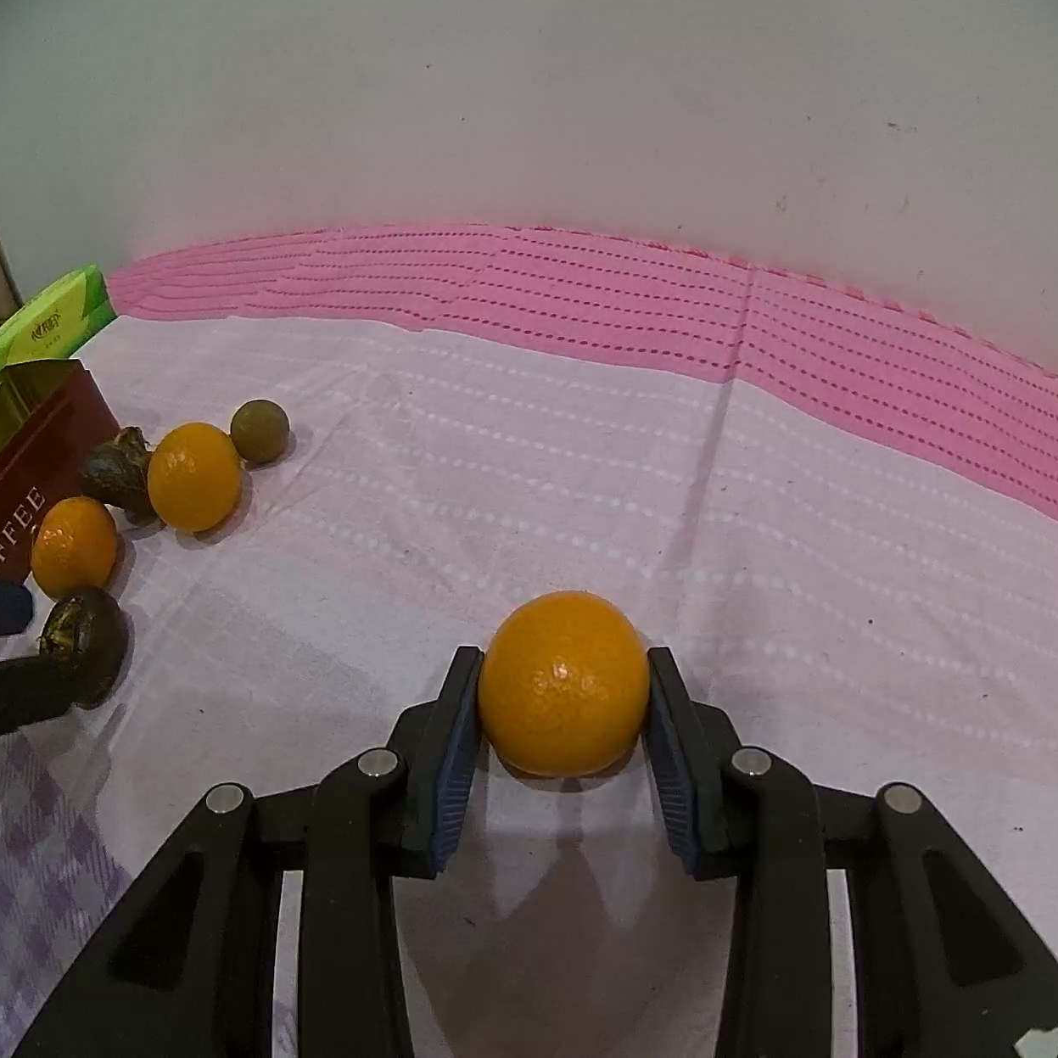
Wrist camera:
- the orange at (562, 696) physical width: 3.4 centimeters.
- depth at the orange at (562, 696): 9.4 centimeters.
